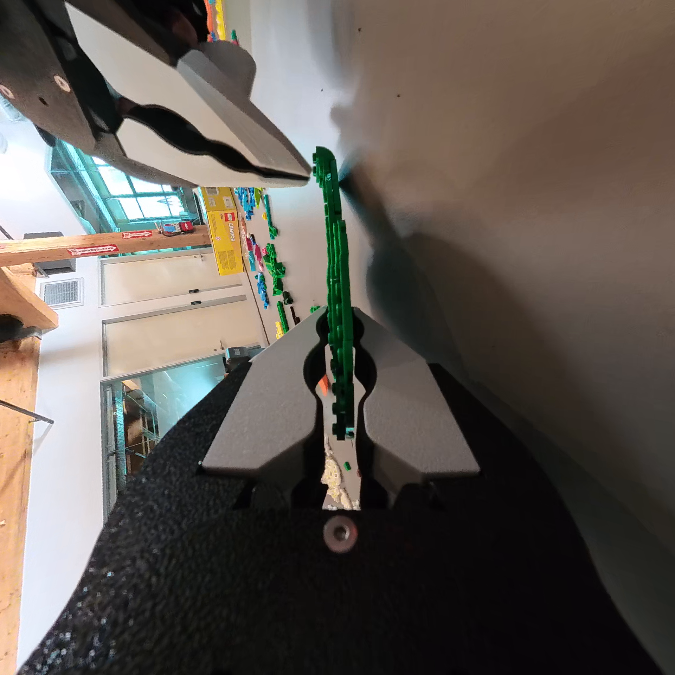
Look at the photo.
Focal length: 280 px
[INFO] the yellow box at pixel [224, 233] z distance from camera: 62.6 cm.
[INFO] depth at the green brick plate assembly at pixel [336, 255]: 11.5 cm.
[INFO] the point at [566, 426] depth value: 7.4 cm.
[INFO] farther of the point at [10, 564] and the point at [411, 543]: The point at [10, 564].
